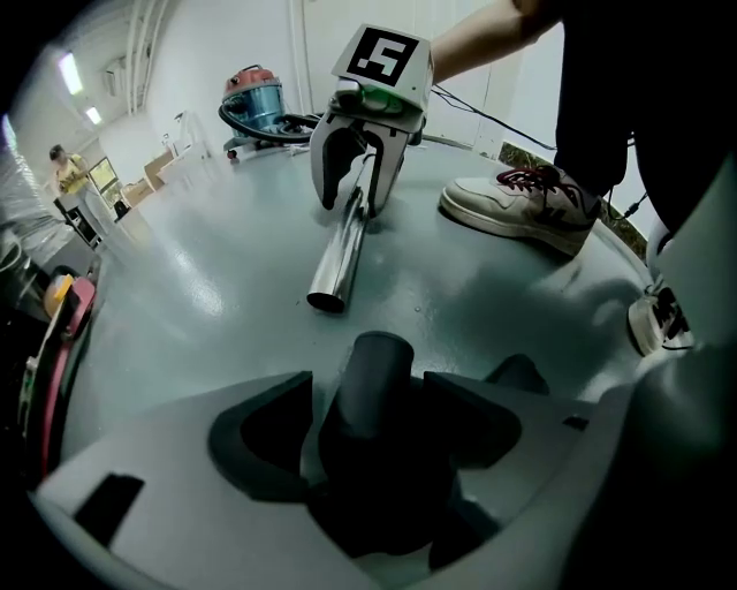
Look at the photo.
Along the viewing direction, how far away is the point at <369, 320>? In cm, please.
I'd estimate 14.0 cm.
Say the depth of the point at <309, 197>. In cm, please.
About 27.3 cm from the camera.
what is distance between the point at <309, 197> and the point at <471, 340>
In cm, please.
Just about 31.3 cm.
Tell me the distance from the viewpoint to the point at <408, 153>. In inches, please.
About 18.4 in.
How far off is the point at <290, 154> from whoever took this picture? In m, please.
0.502 m, roughly.
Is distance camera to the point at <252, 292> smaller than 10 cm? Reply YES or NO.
NO
